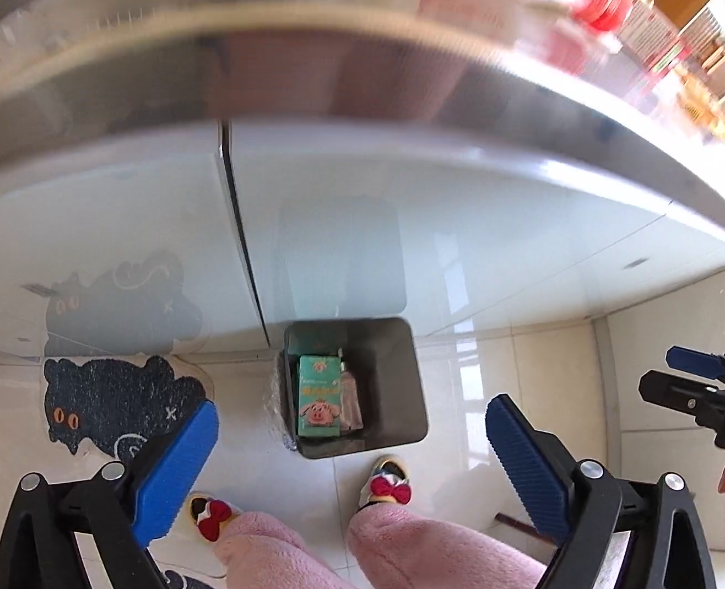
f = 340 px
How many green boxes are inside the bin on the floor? There is one green box inside the bin.
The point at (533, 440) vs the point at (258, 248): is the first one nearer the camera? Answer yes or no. Yes.
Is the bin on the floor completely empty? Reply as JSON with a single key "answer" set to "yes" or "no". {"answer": "no"}
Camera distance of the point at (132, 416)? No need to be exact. Approx. 27 inches.
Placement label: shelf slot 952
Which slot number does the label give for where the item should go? The label says the item should go in slot 952.
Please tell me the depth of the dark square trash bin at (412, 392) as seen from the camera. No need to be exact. Approx. 20 inches.
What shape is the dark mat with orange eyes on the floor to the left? The mat is shaped like a cat.
